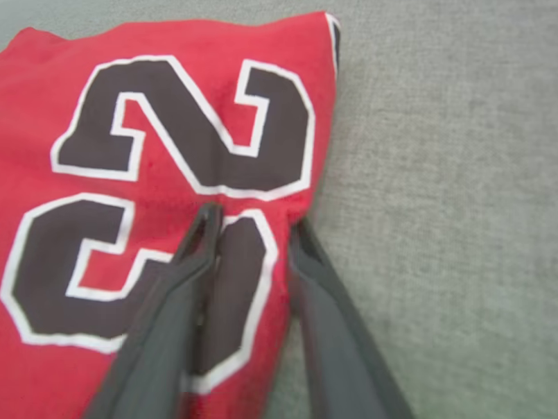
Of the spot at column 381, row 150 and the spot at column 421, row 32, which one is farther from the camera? The spot at column 421, row 32.
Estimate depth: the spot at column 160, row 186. 8.8 centimetres.
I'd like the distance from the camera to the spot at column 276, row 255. 8.0 centimetres.
